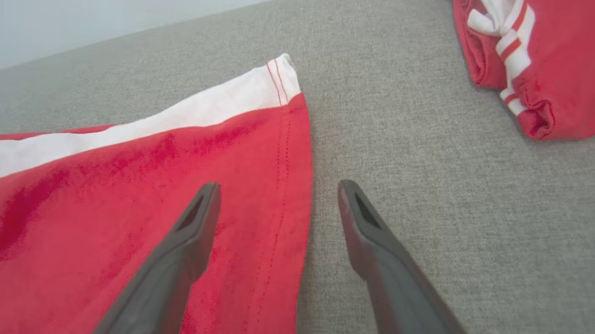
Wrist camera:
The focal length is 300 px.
**please estimate depth for the spot at x=168, y=138
A rough figure will do.**
0.18 m

**Who is nearer to the camera, the spot at x=323, y=162 or the spot at x=161, y=86?**
the spot at x=323, y=162

**How much farther into the scene does the spot at x=116, y=90 lie than the spot at x=86, y=164? A rough figure will do.**
0.08 m

